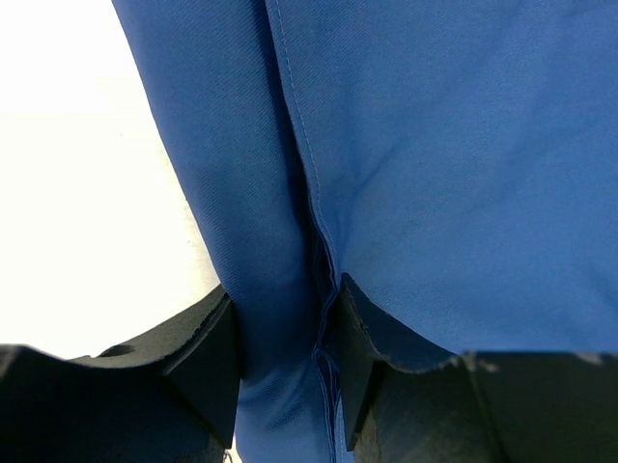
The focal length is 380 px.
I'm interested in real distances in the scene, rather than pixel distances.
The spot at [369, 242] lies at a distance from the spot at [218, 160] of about 68 millimetres.
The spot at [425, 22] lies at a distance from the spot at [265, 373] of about 127 millimetres.
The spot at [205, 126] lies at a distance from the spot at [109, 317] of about 140 millimetres.
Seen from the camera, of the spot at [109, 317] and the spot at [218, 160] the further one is the spot at [109, 317].
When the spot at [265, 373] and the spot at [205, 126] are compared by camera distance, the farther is the spot at [265, 373].
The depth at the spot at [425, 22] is 115 millimetres.
